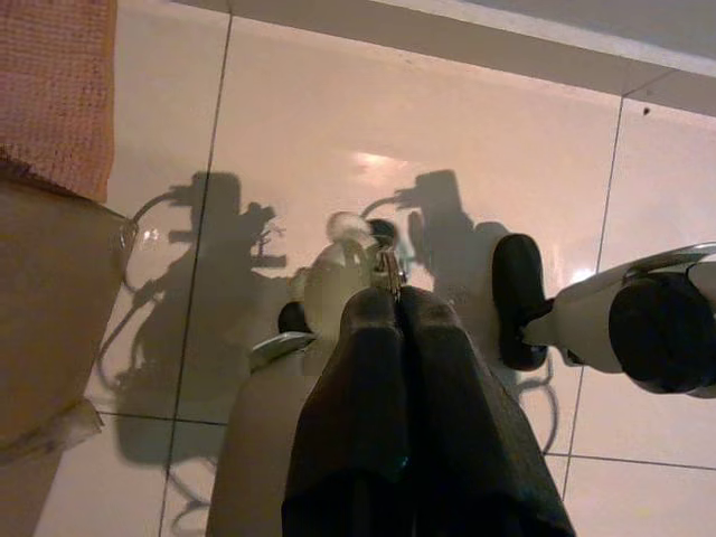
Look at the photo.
- point-to-point distance the brown mat @ (56, 91)–the cream floor tiles @ (448, 147): 515 millimetres.
- distance camera to the cream floor tiles @ (448, 147): 641 millimetres.
- camera range to the brown mat @ (56, 91): 566 millimetres.
